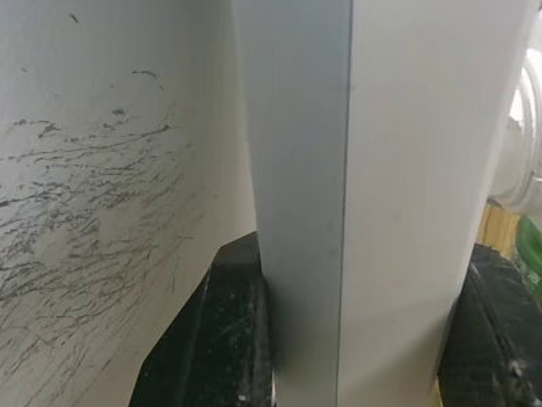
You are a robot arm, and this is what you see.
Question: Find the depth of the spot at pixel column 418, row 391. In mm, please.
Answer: I'd say 82 millimetres.

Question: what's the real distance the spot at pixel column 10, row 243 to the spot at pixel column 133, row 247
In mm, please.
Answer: The distance is about 27 millimetres.

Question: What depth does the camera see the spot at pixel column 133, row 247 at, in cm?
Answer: Around 10.5 centimetres.

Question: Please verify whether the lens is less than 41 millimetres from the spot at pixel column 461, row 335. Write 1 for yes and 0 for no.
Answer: 0

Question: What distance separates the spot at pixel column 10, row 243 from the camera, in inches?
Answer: 3.2 inches.

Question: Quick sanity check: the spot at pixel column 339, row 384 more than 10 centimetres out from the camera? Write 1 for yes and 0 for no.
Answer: 0

